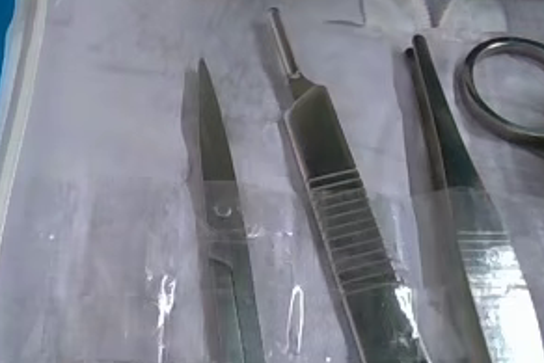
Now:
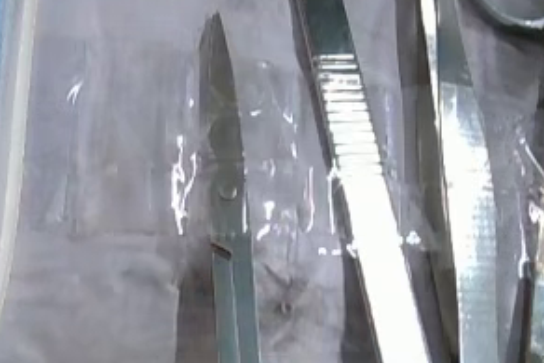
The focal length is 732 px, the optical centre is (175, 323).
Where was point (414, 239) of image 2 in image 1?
[437, 346]
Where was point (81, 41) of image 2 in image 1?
[66, 180]
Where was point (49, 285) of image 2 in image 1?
out of view
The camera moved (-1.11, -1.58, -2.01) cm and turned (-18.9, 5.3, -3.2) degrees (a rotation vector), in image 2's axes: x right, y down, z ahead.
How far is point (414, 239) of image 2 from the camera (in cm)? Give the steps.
Match in image 1: (437, 346)
Lens distortion: small
Corrected for the turn = (437, 346) rotated by (18.9, -5.3, 3.2) degrees = (377, 114)
Parallax in y = 114 − 239 = -125 px
Pixels from centre = 114 − 323 = -209 px
Depth = (focal length × move down − pixels from centre × move ahead) / parallax = (732 × (-1.58) − (-209) × (-2.01)) / (-125) = (-1156.56 − 420.09) / (-125) = -1576.65 / (-125) = 12.6 cm
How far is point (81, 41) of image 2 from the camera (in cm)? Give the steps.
Match in image 1: (66, 180)
Lens distortion: small
Corrected for the turn = (66, 180) rotated by (18.9, -5.3, 3.2) degrees = (-8, -114)
Parallax in y = -114 − 41 = -155 px
Pixels from centre = -114 − 323 = -437 px
Depth = (focal length × move down − pixels from centre × move ahead) / parallax = (732 × (-1.58) − (-437) × (-2.01)) / (-155) = (-1156.56 − 878.37) / (-155) = -2034.93 / (-155) = 13.1 cm
